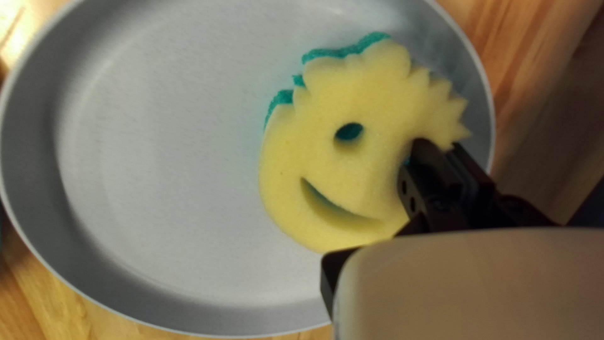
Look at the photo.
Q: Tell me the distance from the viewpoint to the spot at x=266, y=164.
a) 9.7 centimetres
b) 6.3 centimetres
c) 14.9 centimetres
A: c
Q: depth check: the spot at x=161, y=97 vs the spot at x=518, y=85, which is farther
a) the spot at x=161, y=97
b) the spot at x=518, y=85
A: b
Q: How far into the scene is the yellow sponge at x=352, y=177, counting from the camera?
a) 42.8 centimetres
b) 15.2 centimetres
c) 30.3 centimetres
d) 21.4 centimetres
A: b
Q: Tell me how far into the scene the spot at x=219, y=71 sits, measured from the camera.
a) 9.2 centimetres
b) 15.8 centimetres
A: b
